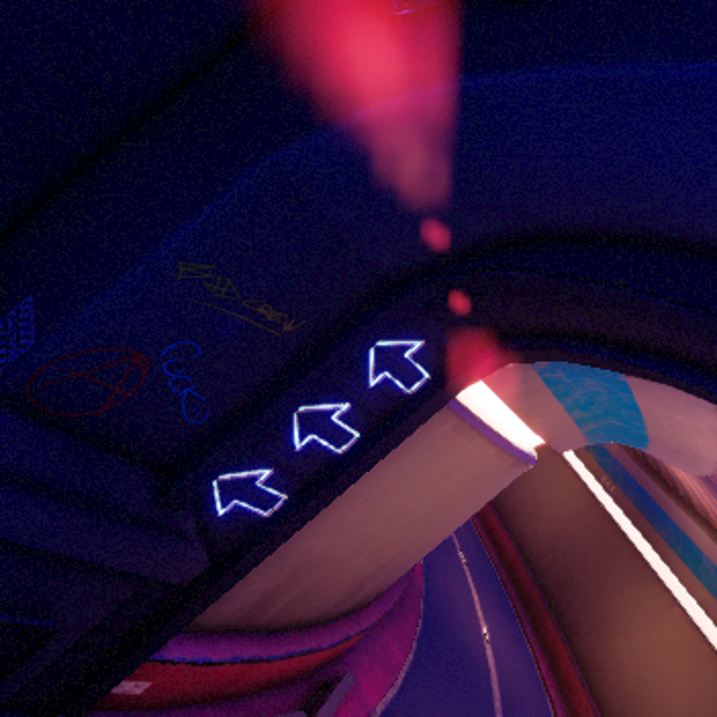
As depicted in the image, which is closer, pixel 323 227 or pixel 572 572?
pixel 323 227

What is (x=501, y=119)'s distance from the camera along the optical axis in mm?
5963

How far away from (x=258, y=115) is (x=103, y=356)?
10.4 feet

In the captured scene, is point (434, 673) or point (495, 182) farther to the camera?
point (434, 673)

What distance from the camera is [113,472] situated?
8.70 m

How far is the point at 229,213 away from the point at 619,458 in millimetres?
39732

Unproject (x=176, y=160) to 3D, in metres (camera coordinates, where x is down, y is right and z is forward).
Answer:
(-2.37, -2.09, 7.83)

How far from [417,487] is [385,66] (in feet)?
30.7

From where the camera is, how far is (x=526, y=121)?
5834 mm

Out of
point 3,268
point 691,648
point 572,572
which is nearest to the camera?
point 3,268

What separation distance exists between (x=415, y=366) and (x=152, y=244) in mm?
4277

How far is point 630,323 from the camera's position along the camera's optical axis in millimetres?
7985

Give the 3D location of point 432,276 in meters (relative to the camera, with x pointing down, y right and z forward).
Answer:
(-1.08, 0.98, 8.31)

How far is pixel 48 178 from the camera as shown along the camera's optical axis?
30.0ft

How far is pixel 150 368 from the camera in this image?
26.5 feet

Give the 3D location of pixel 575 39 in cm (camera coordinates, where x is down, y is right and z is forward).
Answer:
(-273, 185, 509)

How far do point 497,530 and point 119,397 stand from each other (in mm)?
42503

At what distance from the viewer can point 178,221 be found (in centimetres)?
710

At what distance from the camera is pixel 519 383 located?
1163cm

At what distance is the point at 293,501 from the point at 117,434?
10.4ft

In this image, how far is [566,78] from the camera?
16.8ft

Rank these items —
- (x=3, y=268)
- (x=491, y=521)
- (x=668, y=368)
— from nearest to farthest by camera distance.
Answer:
(x=668, y=368) < (x=3, y=268) < (x=491, y=521)
